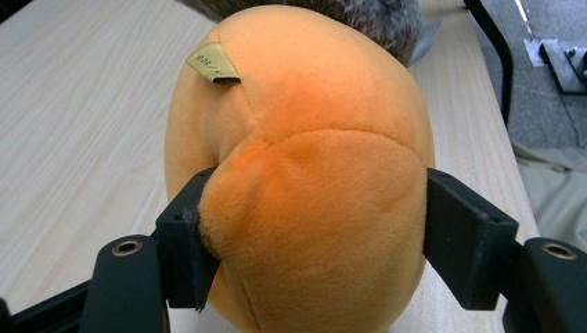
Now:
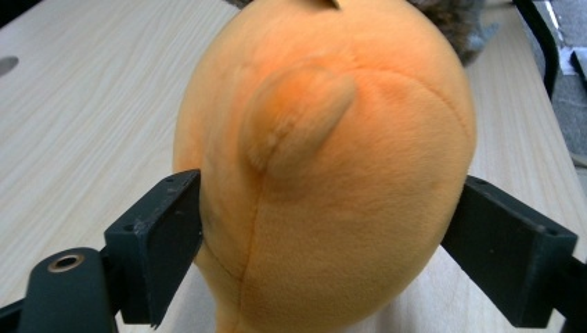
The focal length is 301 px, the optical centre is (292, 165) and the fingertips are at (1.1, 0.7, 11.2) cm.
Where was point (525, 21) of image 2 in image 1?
[478, 25]
